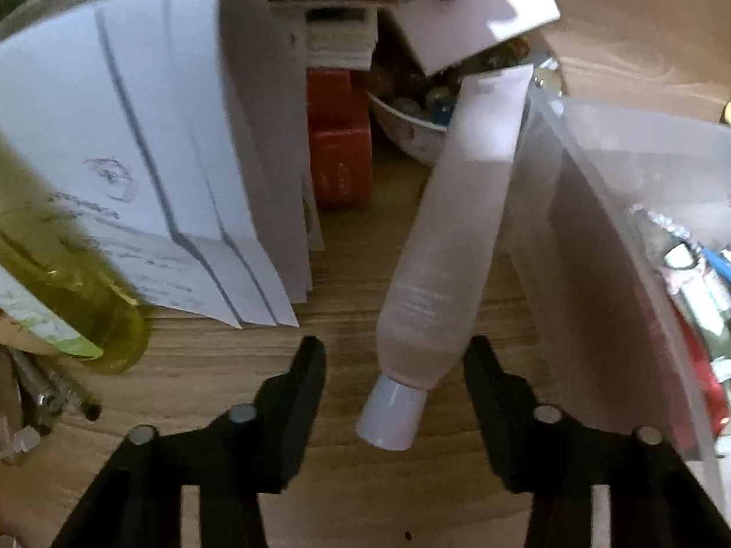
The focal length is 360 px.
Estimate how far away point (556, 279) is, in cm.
12.4
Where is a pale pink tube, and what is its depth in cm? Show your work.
Position in the image: (454, 251)
Endpoints: (406, 240), (489, 268)
Span in the image = sqrt((489 - 406)^2 + (268 - 240)^2) = 88 px
Physical span: about 2.7 cm
Distance = focal length * physical span / span in the image = 360 * 2.7 / 88 = 11.0 cm
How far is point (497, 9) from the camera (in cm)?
12.0
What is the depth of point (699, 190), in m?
0.190
